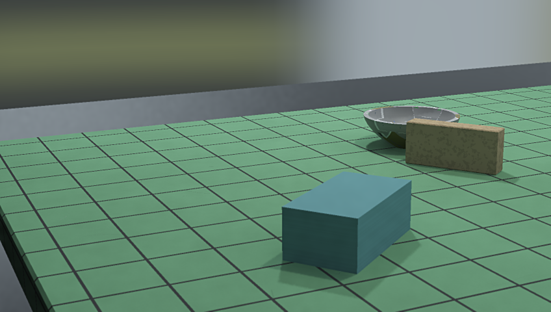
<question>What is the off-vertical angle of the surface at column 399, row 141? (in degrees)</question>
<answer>about 48 degrees</answer>
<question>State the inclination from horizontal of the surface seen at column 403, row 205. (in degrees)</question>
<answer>about 90 degrees</answer>
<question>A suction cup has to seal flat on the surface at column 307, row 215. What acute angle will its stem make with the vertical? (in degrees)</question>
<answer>about 90 degrees</answer>
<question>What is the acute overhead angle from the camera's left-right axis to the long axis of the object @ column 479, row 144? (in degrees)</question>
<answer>about 32 degrees</answer>
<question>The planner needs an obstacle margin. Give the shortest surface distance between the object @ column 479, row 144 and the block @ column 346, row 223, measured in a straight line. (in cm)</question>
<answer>about 15.6 cm</answer>
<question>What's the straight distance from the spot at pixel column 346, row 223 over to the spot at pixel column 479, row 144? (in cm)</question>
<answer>about 24.5 cm</answer>
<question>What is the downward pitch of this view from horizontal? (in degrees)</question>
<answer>about 14 degrees</answer>
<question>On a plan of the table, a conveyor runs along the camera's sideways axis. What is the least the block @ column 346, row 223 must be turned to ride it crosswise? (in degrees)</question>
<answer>about 29 degrees</answer>
